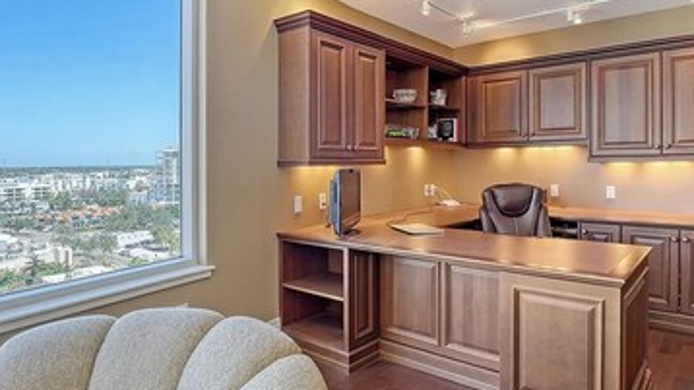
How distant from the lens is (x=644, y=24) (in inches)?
145

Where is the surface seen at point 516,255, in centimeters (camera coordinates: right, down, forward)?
(90, 30, 228)

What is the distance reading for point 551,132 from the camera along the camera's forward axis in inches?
160

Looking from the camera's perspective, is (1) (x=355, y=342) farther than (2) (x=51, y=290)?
Yes

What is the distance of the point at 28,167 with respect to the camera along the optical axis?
2225 mm

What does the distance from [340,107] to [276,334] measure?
7.46 feet

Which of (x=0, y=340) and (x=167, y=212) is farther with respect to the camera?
(x=167, y=212)

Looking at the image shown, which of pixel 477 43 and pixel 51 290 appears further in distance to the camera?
pixel 477 43

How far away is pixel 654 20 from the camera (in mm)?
3626

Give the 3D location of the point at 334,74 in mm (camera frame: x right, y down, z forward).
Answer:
(-71, -886, 3198)

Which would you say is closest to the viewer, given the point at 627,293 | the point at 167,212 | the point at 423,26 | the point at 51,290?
the point at 627,293

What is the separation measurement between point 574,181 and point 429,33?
6.98 ft

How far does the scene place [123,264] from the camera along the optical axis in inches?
104

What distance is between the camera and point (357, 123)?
3.37 metres

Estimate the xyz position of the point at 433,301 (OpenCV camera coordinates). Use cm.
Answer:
(55, 64, 275)

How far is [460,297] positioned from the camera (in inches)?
103

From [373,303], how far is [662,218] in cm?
246

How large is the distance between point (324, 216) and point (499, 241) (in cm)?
148

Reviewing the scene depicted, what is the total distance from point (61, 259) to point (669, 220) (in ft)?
13.3

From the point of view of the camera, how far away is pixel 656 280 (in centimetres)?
330

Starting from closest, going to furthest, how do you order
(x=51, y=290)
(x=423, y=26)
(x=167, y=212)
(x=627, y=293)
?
(x=627, y=293) → (x=51, y=290) → (x=167, y=212) → (x=423, y=26)

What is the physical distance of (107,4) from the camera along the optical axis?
243 centimetres

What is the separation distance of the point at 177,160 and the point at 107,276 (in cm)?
74
